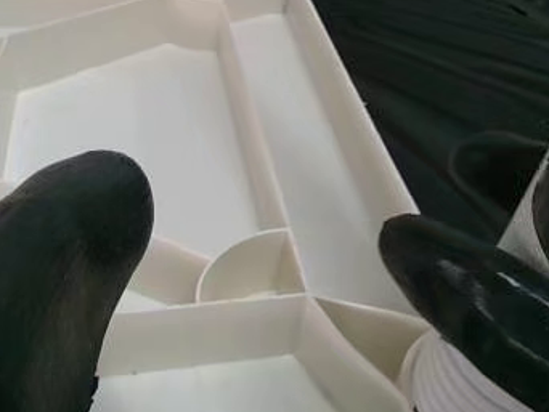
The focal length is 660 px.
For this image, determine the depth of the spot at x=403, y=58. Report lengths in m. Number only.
0.384
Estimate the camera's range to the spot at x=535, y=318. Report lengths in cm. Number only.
12.7
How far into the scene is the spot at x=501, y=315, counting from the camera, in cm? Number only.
12.9
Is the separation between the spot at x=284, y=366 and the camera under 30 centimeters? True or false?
True
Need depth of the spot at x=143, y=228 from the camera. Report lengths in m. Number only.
0.102
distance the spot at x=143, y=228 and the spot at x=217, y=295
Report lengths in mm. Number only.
114
